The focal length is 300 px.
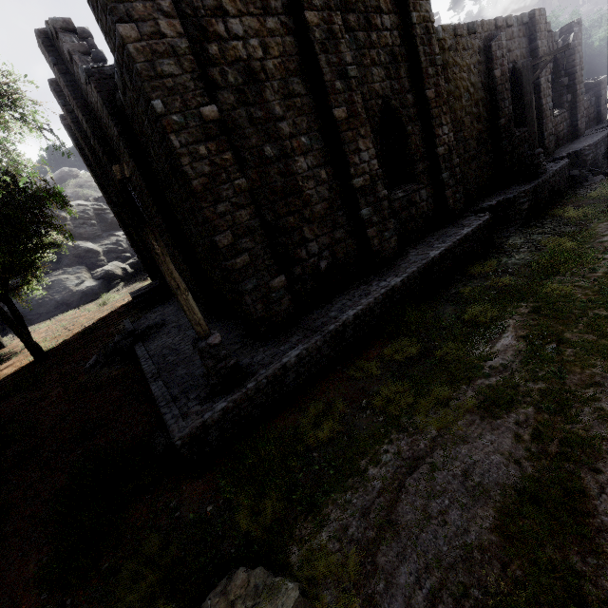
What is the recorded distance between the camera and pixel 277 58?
316 inches

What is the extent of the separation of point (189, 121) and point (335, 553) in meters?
8.33

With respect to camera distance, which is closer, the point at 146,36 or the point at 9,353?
the point at 146,36

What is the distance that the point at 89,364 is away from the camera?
1325 centimetres

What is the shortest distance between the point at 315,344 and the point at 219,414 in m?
2.64

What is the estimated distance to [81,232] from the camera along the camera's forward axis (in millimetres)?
31609

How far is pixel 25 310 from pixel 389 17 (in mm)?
32505

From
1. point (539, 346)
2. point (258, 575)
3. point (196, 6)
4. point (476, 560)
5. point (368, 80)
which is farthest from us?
point (368, 80)

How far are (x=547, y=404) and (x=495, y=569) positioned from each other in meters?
2.63

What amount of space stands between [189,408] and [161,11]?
8392mm

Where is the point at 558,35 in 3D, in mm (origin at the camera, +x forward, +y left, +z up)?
(16984, -14198, 14994)

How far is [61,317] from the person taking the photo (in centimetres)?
2480

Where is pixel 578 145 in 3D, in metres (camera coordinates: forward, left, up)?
(17.52, -15.79, 9.11)

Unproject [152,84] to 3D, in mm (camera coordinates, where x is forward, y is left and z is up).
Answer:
(6316, 3148, 4570)

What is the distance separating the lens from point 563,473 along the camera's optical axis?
364 centimetres

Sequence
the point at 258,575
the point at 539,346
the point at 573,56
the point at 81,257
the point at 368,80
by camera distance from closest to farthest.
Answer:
the point at 258,575, the point at 539,346, the point at 368,80, the point at 573,56, the point at 81,257

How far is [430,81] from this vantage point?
36.2ft

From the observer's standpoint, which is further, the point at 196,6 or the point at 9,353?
the point at 9,353

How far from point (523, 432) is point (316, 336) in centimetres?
436

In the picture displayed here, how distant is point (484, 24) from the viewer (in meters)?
13.1

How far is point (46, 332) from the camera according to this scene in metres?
21.5

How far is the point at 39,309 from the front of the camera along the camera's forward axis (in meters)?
26.2

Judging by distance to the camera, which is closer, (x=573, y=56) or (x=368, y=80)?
(x=368, y=80)
